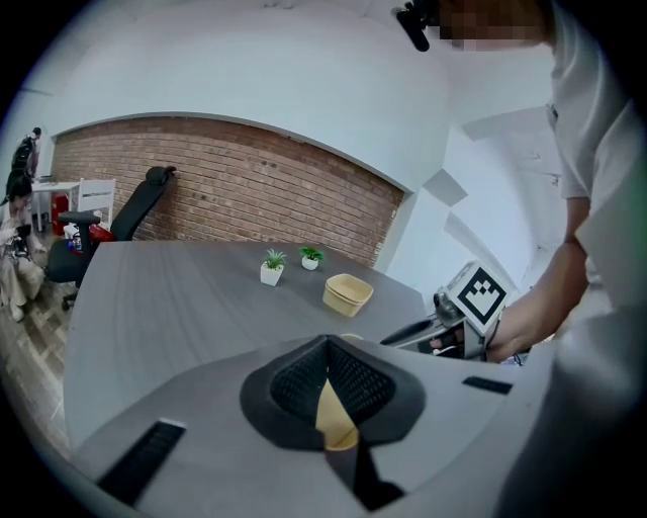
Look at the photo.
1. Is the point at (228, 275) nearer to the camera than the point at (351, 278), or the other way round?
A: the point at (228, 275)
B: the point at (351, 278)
A
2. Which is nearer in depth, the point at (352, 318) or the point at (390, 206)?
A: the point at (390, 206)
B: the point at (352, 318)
B
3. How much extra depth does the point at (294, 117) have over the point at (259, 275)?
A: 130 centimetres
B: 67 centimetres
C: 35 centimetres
C
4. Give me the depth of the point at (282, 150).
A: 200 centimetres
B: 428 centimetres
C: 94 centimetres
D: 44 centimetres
C
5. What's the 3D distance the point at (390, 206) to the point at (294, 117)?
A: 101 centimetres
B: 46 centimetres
A
